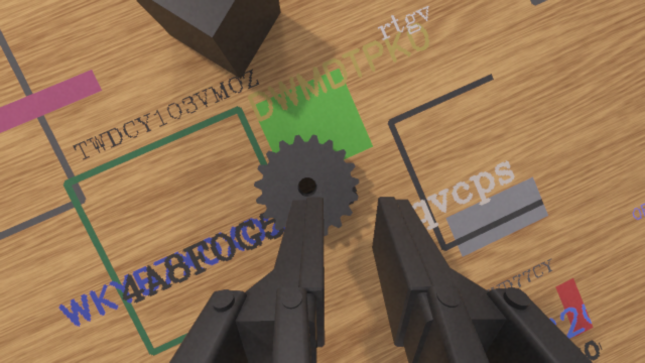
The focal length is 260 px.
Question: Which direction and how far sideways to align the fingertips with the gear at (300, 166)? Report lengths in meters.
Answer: 0.020 meters to the left.

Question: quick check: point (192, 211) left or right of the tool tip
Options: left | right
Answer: left

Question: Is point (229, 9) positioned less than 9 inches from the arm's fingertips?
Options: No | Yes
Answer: Yes

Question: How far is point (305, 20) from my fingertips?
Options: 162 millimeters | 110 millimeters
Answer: 110 millimeters

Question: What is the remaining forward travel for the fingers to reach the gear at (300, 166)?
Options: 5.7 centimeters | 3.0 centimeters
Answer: 3.0 centimeters

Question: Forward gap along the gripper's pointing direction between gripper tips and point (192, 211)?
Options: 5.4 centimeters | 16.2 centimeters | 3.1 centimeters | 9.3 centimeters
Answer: 3.1 centimeters

